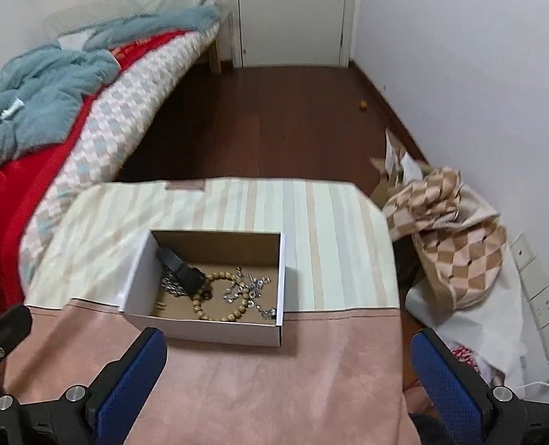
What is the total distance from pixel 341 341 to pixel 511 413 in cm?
29.8

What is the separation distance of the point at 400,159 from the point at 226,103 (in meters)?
1.19

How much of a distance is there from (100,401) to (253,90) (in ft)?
6.55

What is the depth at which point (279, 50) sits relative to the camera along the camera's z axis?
6.830 feet

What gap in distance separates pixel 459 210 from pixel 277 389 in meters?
0.70

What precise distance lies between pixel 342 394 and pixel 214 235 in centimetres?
24.6

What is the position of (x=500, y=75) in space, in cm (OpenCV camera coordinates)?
(66.2, -46.1, 60.4)

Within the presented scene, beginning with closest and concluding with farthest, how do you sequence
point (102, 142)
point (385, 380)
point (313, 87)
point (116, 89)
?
point (385, 380) < point (102, 142) < point (116, 89) < point (313, 87)

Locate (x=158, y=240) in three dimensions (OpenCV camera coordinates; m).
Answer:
(-0.155, 0.022, 0.373)

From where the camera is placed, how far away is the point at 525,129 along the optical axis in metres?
0.55

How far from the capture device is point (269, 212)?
470 millimetres

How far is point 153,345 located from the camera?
0.10 m

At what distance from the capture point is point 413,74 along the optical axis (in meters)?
1.19

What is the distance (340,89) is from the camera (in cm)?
183.8

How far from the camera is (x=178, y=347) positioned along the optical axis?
327 mm

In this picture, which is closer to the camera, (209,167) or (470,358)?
(470,358)

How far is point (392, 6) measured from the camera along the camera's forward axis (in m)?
1.21

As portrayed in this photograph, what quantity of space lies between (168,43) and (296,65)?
1.24 metres

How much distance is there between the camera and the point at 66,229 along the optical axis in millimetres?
450

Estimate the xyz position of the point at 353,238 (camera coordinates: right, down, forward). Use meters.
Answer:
(0.117, 0.023, 0.429)

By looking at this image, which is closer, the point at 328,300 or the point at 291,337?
the point at 291,337

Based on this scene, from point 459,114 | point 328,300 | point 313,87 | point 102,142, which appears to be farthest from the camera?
point 313,87

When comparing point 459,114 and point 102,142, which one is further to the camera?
point 459,114
